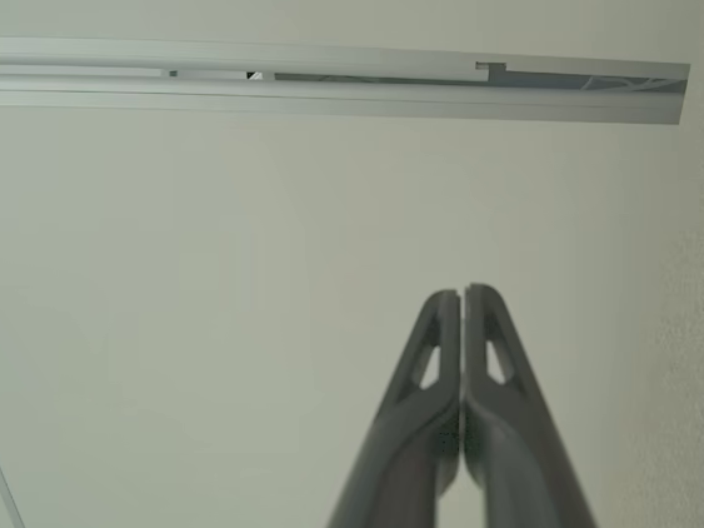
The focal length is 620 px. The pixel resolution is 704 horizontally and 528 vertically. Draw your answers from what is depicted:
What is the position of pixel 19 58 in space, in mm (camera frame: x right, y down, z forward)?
(-376, -236, 769)

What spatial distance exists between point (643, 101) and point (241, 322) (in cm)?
58.3

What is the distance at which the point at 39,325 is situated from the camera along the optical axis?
93.2 cm

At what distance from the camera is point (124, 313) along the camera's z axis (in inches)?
35.39

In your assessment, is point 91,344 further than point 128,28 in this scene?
Yes

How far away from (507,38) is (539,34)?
3.6 cm

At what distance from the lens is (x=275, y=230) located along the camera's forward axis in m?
0.808

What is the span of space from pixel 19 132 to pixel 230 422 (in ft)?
1.539

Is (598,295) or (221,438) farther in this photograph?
(221,438)

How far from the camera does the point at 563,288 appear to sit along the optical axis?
76.4 cm

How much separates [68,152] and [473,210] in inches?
19.61

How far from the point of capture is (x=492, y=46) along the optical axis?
2.181 feet

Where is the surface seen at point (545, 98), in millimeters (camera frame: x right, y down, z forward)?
(219, -189, 677)

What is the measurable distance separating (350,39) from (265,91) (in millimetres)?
118

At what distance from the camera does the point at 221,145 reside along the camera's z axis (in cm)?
77.4

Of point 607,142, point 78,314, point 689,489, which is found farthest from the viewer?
point 78,314

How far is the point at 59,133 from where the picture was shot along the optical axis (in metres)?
0.806

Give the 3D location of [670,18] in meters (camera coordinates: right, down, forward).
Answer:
(0.340, -0.266, 0.614)

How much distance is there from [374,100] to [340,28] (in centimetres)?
8.6

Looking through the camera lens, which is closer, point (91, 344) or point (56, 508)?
point (91, 344)

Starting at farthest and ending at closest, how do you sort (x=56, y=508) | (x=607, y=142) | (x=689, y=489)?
1. (x=56, y=508)
2. (x=607, y=142)
3. (x=689, y=489)

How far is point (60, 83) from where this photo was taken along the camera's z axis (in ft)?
2.540

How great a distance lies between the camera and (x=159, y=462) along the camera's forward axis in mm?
1002
